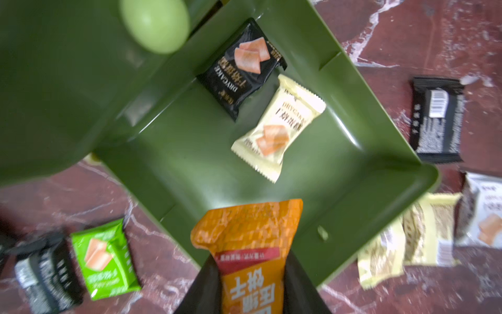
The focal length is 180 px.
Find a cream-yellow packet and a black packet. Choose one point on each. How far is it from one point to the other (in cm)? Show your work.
Cream-yellow packet: pixel (295, 106), depth: about 16.7 cm
Black packet: pixel (230, 83), depth: about 16.2 cm
Offset in the image plane: about 6.4 cm
Depth offset = 16.7 - 16.2 = 0.5 cm
Distance = sqrt(offset in the image plane^2 + depth offset^2) = sqrt(6.4^2 + 0.5^2) = 6.4 cm
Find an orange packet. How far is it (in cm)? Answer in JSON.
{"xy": [246, 234], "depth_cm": 8.2}
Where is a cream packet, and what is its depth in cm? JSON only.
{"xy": [380, 257], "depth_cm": 18.2}
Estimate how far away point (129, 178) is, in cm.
14.6
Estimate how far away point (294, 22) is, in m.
0.152
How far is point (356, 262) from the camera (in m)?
0.206
